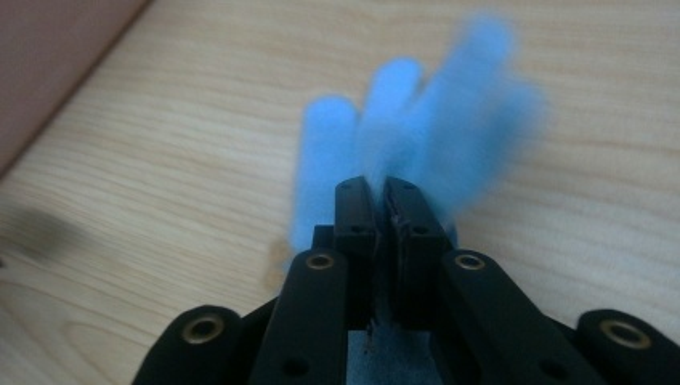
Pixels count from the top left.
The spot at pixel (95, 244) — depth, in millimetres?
147 mm.
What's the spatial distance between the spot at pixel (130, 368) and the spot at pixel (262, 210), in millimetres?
70 mm.
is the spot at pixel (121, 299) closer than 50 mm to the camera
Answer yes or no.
No.
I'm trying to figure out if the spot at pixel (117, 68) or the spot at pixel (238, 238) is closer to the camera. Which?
The spot at pixel (238, 238).
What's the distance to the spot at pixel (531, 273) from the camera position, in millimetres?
108 mm.
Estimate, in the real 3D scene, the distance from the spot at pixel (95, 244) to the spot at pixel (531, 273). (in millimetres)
168 mm.
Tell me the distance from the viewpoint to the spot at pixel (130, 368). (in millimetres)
120 mm.
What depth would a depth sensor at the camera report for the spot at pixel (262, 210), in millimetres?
138 mm.
